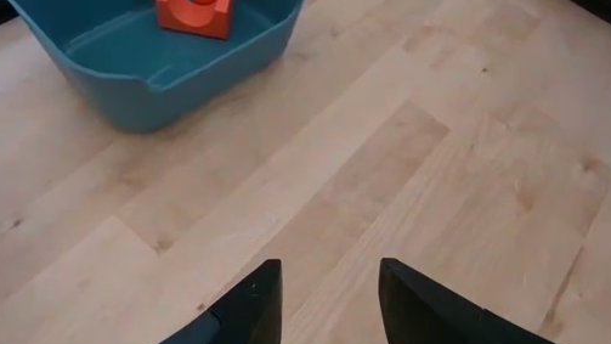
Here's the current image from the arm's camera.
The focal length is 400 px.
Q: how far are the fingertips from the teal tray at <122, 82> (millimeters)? About 196 millimeters straight-line.
